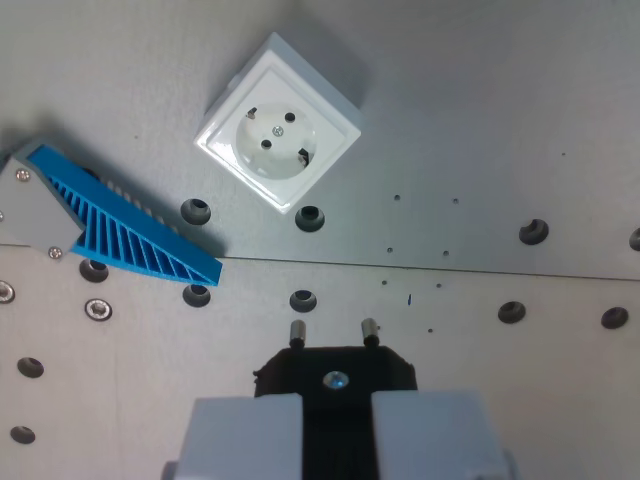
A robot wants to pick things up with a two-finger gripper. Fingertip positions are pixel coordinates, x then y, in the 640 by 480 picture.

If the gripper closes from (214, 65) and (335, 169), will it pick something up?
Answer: Yes

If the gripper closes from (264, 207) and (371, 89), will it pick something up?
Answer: Yes

